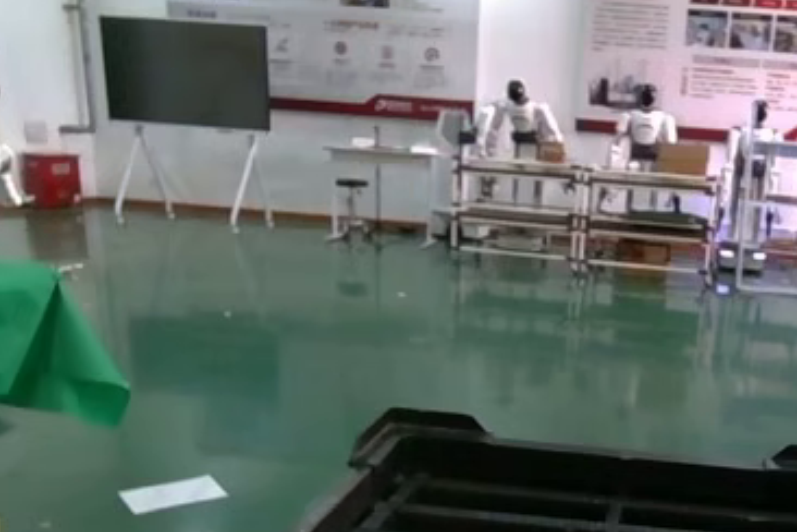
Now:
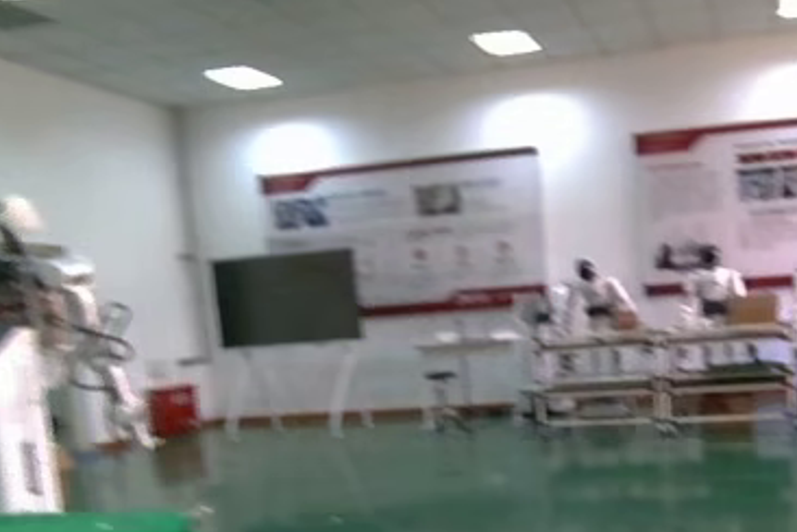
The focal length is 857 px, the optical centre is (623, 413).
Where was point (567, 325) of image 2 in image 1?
[490, 148]
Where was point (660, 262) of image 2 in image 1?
[596, 97]
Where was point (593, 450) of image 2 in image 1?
[503, 281]
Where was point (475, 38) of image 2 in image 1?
out of view
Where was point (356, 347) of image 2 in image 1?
[261, 140]
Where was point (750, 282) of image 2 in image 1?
[683, 131]
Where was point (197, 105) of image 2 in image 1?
out of view
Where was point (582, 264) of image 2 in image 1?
[513, 86]
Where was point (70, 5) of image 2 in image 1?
out of view
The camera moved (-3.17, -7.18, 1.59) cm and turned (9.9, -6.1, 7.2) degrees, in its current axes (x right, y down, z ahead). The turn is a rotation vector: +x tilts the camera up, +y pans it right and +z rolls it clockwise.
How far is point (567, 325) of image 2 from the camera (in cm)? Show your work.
Match in image 1: (490, 148)
Lens distortion: small
Corrected for the turn = (490, 148) rotated by (-9.9, 6.1, -7.2) degrees = (564, 317)
Disparity in y = 317 - 325 = -8 px, too small to triangulate
Depth: about 709.1 cm
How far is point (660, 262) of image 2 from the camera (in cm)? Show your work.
Match in image 1: (596, 97)
Lens distortion: small
Corrected for the turn = (596, 97) rotated by (-9.9, 6.1, -7.2) degrees = (658, 256)
Disparity in y = 256 - 262 = -6 px, too small to triangulate
Depth: about 721.8 cm
